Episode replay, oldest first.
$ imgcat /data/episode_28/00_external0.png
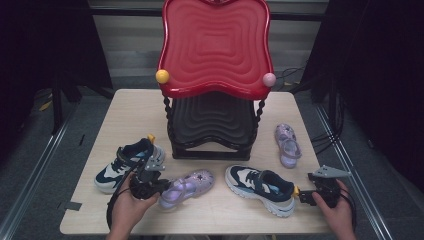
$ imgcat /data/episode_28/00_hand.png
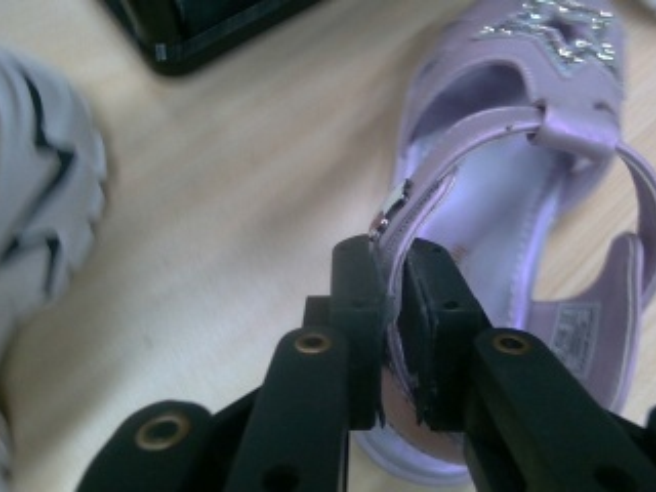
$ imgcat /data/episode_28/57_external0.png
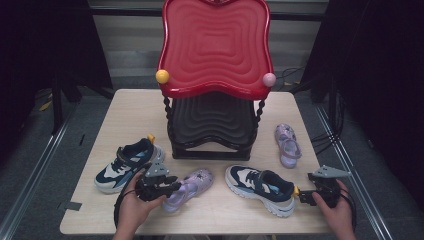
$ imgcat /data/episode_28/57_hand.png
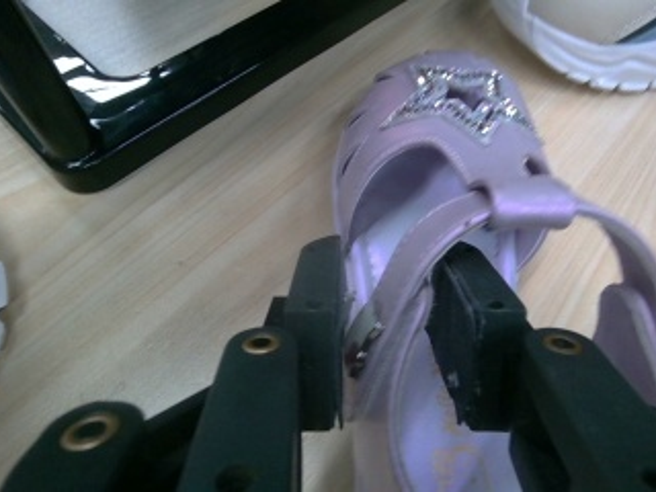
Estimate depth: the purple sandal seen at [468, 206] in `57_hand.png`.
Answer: 8.4 cm.
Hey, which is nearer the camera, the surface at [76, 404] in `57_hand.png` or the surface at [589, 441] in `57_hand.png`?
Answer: The surface at [589, 441] in `57_hand.png`.
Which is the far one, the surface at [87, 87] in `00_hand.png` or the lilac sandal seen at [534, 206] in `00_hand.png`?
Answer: The surface at [87, 87] in `00_hand.png`.
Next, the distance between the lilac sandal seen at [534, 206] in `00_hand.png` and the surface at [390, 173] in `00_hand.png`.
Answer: 5.3 cm.
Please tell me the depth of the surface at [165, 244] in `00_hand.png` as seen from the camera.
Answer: 15.9 cm.
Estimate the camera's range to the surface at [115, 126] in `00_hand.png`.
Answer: 17.2 cm.
